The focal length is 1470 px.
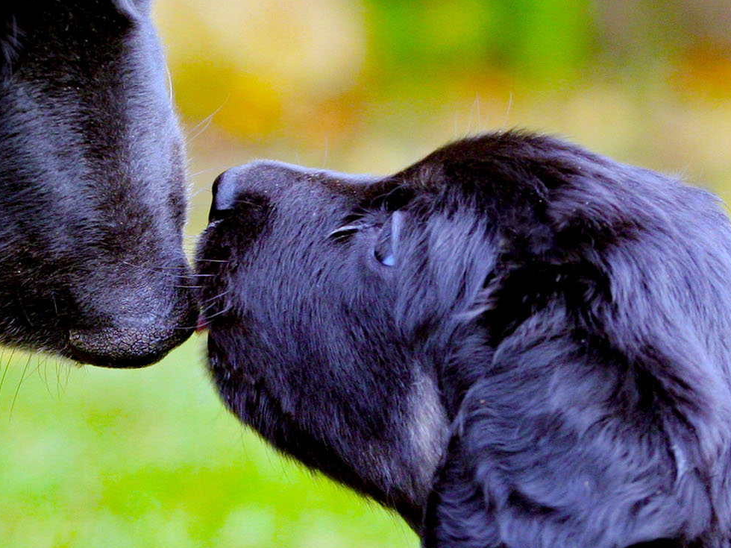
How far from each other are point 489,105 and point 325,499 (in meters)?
5.07

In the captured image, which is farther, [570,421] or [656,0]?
[656,0]

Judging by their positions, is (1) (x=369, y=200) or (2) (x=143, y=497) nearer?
(1) (x=369, y=200)

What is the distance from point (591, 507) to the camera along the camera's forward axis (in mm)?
1956

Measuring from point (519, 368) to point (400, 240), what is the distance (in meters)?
0.43

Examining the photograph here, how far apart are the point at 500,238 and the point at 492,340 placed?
17 cm

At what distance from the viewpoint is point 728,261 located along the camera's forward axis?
91.0 inches

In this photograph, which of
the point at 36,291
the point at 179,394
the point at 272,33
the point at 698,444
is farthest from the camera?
the point at 272,33

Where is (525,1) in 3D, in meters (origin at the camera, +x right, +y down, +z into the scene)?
(0.99, -1.68, 9.08)

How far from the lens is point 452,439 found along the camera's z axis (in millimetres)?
2205

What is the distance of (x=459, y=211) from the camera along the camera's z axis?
95.9 inches

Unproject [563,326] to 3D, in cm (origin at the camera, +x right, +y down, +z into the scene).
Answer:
(29, 8, 216)

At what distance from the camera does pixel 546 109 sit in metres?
8.90

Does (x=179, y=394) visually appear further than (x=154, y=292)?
Yes

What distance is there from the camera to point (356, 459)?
8.14 ft

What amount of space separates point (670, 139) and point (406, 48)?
1.83 metres

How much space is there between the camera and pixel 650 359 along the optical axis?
204cm

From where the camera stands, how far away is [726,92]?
8782 mm

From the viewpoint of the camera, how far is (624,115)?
8771mm

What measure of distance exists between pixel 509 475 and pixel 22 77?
2.95 feet

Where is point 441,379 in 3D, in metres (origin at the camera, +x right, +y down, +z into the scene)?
(0.12, 0.17, 2.37)

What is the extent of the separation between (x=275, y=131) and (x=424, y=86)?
108cm

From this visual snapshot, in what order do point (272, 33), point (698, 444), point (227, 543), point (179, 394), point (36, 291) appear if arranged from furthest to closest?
1. point (272, 33)
2. point (179, 394)
3. point (227, 543)
4. point (36, 291)
5. point (698, 444)
